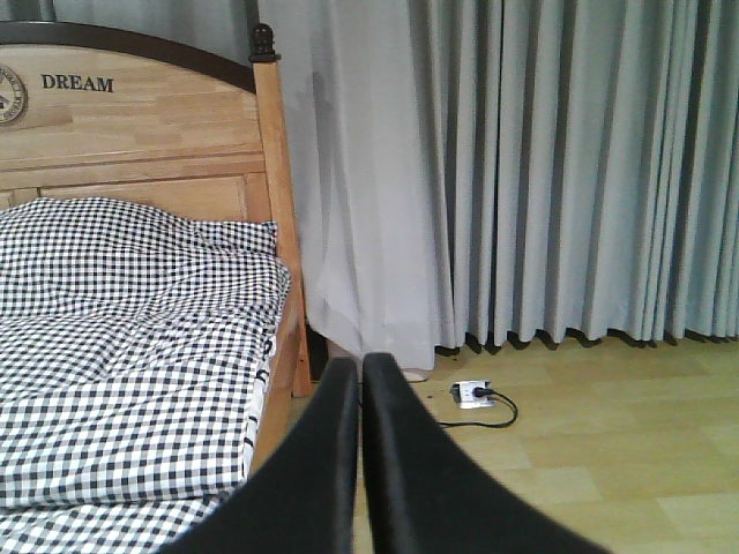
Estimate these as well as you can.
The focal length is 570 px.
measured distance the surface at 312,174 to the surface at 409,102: 0.365 m
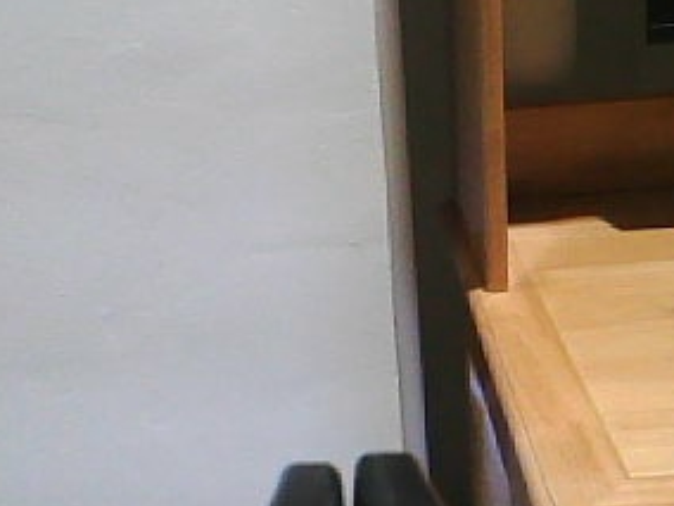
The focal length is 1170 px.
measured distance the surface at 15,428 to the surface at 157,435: 0.104 m
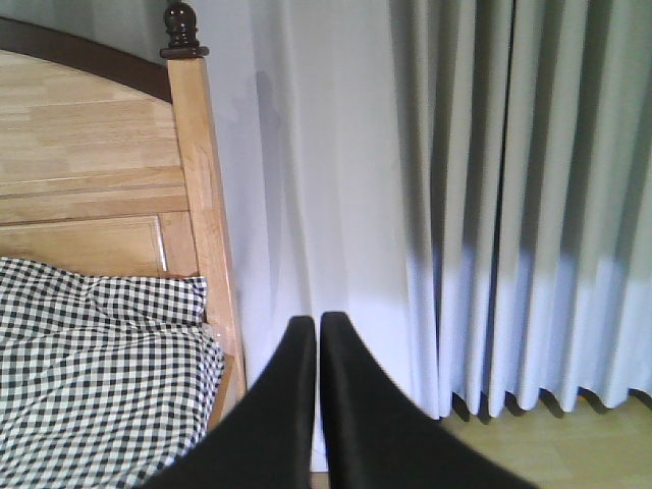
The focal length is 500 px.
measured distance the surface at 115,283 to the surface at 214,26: 0.576 m
